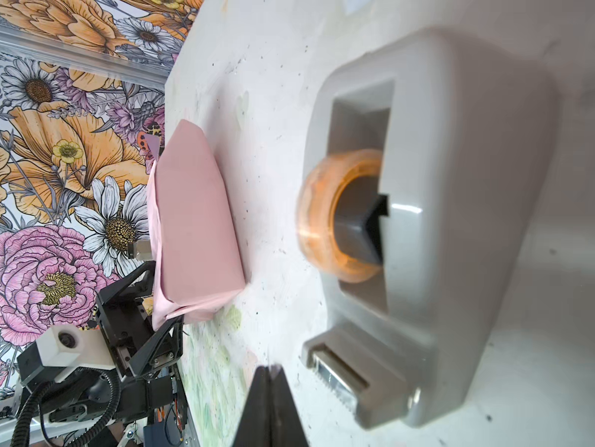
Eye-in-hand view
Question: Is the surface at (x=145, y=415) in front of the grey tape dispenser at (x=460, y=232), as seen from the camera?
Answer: no

